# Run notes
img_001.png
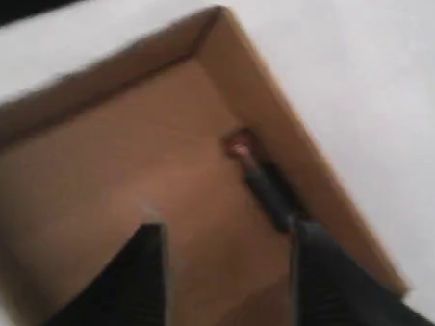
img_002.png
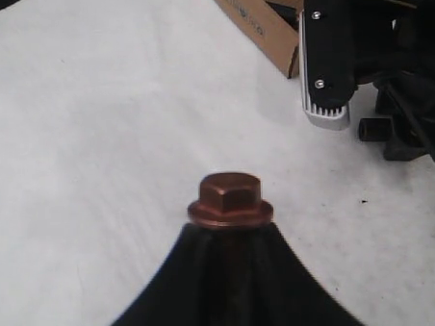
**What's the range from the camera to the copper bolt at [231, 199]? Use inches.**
Around 4 inches.

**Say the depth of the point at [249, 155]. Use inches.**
Roughly 14 inches from the viewpoint.

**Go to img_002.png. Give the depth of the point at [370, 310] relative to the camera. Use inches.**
12 inches from the camera.

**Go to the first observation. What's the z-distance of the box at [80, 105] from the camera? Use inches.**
Roughly 8 inches from the viewpoint.

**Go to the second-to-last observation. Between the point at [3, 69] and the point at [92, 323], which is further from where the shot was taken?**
The point at [3, 69] is deeper.

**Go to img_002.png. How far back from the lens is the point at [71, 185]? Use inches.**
It's about 14 inches away.

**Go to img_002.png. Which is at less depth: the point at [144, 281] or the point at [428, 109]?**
The point at [428, 109] is closer to the camera.

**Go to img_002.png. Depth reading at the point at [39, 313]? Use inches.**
12 inches, roughly.

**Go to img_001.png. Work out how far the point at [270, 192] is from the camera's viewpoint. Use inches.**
9 inches.

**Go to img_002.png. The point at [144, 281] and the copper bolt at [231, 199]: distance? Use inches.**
Somewhere around 9 inches.

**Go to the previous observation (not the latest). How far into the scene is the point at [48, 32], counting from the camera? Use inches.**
The point at [48, 32] sits about 8 inches away.

